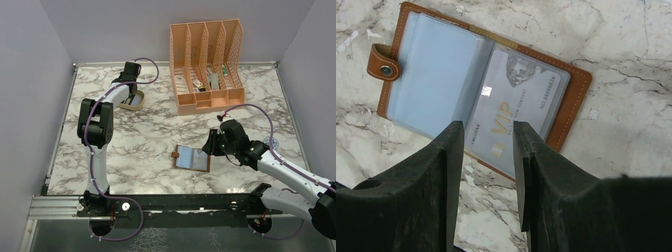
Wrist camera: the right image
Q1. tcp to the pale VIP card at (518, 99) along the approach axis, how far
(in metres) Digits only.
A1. 0.053

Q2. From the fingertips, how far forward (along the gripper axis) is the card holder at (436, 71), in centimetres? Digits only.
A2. 8.0

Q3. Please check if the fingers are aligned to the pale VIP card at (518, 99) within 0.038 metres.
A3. No

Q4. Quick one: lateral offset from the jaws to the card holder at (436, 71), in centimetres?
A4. 4.4 left

